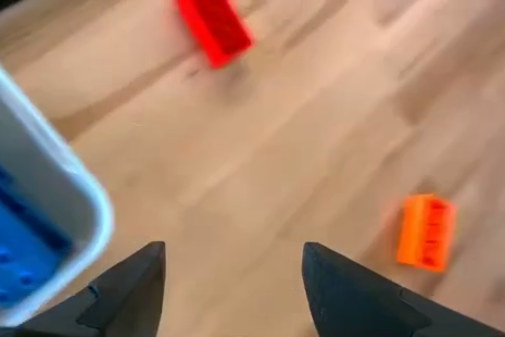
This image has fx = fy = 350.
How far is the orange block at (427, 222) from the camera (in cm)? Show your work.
True size ≈ 6.6 cm
Endpoints: (422, 267), (431, 195)
Apparent size = √((431 − 422)² + (267 − 195)²) = 73 px
Distance = focal length × true size ÷ apparent size = 350 × 6.6 ÷ 73 = 31.6 cm
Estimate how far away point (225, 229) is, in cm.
27.6
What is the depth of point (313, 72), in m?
0.32
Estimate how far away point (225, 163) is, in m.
0.28
